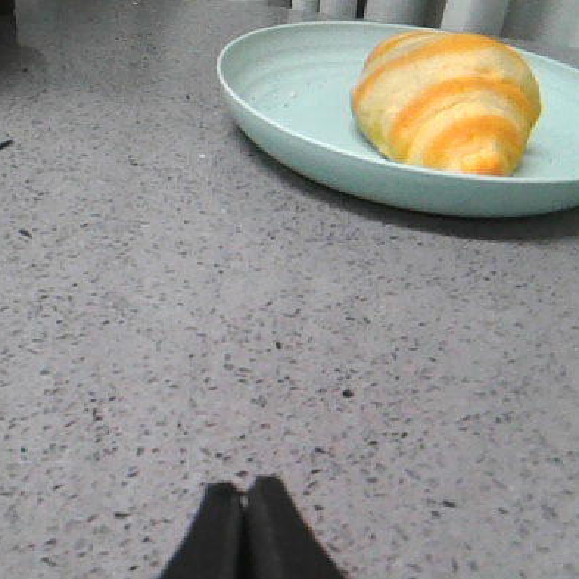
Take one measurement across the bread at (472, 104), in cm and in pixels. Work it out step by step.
Real size ~ 8.2 cm
Opposite edges: (353, 85), (539, 116)
Size in the image = sqrt((539 - 353)**2 + (116 - 85)**2) = 189 px
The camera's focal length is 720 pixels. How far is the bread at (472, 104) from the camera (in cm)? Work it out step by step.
Distance from the camera = focal length * real size / size in the image = 720 * 8.2 / 189 = 31.2 cm
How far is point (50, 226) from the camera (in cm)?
26.0
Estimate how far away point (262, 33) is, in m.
0.382
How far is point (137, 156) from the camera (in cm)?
31.2
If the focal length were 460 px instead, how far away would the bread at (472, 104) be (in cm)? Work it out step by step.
Distance from the camera = focal length * real size / size in the image = 460 * 8.2 / 189 = 20.0 cm
